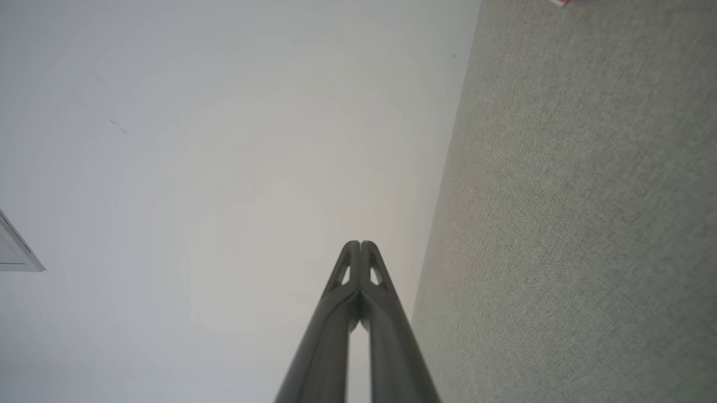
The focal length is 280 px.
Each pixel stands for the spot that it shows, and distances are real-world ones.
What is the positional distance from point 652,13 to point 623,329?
0.138 meters

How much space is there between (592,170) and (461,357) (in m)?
0.221

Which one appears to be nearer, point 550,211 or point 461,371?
point 550,211

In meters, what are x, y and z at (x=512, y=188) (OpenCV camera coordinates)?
(0.112, -0.025, 0.199)

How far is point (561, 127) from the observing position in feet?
0.508

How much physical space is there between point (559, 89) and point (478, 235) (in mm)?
128

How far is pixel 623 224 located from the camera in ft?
0.401

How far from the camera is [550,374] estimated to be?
0.164m

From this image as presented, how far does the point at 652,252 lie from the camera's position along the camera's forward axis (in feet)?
0.362

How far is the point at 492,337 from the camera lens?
22.4 centimetres

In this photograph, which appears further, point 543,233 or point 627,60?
point 543,233

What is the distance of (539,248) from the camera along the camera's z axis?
172 mm

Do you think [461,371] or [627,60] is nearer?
[627,60]

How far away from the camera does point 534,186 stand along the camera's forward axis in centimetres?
17.6

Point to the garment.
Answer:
(563,1)

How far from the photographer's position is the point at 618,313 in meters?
0.125

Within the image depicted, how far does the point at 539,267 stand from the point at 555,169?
0.061m

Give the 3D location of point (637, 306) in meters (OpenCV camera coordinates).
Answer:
(0.123, 0.037, 0.116)
